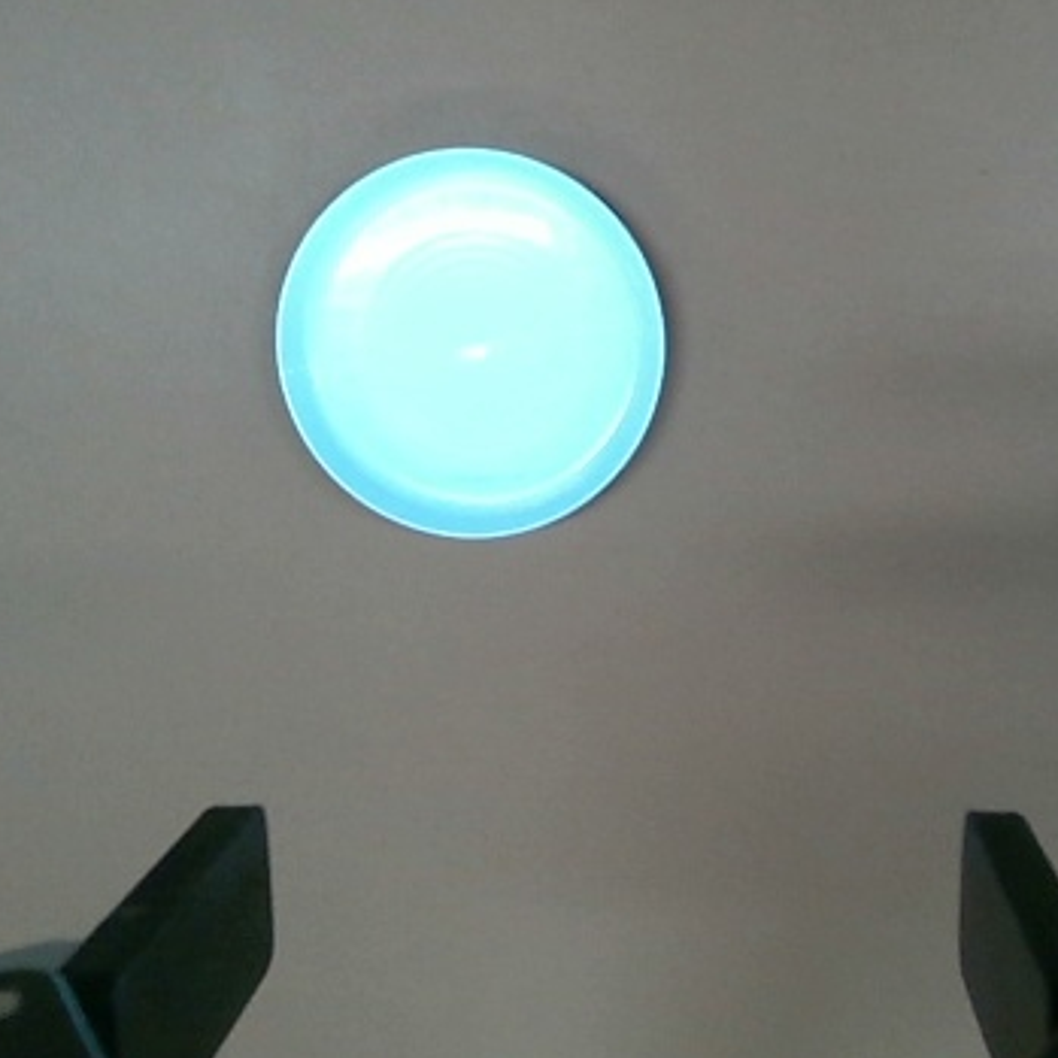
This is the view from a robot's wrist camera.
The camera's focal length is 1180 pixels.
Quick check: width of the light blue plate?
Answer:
186 mm
